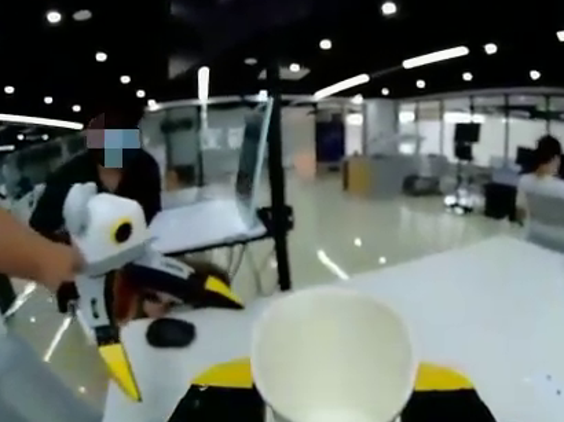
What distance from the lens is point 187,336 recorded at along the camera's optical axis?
444mm

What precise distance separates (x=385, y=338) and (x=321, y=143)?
20.981 feet

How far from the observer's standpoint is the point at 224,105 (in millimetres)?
6201

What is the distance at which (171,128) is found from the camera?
619.6 cm

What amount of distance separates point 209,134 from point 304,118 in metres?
2.132

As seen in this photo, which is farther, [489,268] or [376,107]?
[376,107]

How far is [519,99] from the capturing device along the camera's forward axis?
4.125 metres

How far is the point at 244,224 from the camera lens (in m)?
0.575

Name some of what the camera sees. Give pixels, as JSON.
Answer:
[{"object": "lifted cup", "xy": [332, 374]}]

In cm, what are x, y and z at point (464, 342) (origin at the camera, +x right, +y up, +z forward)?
(29.0, -21.3, 36.9)

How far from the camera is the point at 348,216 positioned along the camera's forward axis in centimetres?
438.8

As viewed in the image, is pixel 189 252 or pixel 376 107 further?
pixel 376 107

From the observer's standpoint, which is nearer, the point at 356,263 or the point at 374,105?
the point at 356,263

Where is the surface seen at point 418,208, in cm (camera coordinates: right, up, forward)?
(236.9, 7.5, 469.4)

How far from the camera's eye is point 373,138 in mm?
5884

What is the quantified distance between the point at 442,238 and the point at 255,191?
3433 millimetres

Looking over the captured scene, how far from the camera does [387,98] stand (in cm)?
562.6

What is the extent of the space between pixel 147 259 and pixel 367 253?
9.566 ft
